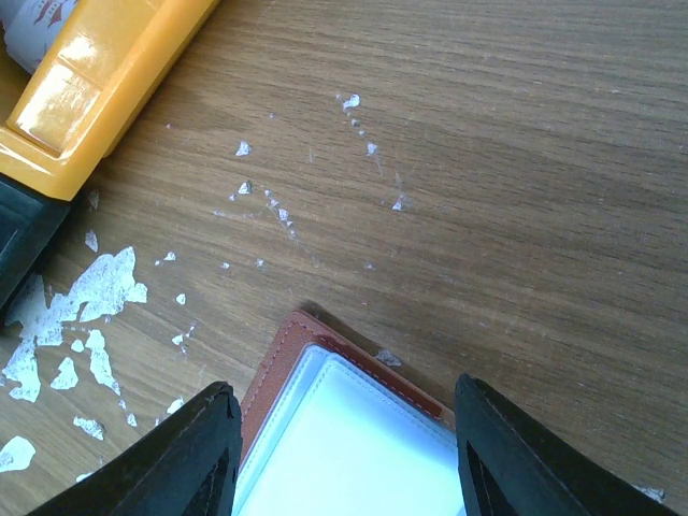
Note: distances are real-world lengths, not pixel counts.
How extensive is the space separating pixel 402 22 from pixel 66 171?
0.127 m

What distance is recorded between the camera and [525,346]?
0.118 meters

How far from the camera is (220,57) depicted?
0.544 ft

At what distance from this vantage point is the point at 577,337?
0.113 metres

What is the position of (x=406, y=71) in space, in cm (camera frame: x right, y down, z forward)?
(2.0, -6.1, 13.6)

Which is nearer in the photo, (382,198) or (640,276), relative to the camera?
(640,276)

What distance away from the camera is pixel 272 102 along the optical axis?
0.155 meters

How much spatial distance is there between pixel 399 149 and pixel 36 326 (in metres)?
0.189

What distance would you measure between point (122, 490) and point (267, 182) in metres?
0.115

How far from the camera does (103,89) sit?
0.457 ft

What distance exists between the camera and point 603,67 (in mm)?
115

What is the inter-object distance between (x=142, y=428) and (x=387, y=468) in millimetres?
107

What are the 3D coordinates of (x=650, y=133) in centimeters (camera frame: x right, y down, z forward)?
(8.0, -3.3, 11.0)

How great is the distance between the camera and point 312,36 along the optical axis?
0.494ft

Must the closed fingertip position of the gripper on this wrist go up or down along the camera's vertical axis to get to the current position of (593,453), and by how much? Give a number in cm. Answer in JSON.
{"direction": "down", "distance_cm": 1.8}

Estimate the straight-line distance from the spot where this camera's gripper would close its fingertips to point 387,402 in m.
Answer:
0.029

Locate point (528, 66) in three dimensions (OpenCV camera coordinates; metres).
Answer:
(0.054, -0.057, 0.122)

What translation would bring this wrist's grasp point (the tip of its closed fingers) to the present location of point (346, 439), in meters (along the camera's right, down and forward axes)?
(0.000, 0.021, 0.030)

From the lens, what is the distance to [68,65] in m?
0.136

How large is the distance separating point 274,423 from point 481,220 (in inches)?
3.55

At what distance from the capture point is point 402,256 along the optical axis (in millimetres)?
133

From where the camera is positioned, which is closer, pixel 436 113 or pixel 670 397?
pixel 670 397

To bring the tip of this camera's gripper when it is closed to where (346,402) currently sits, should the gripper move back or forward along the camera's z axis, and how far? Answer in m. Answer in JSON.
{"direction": "forward", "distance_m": 0.030}

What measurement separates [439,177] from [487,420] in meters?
0.076

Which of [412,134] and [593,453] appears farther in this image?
[412,134]
